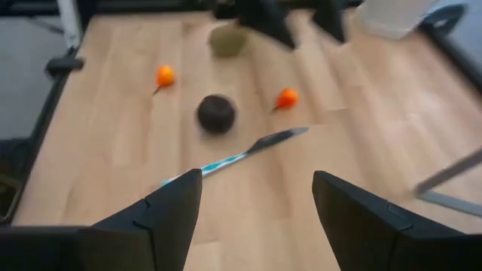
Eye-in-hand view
At what distance from the camera does the slim knife located at (x=261, y=145) appear? 14.0 inches.
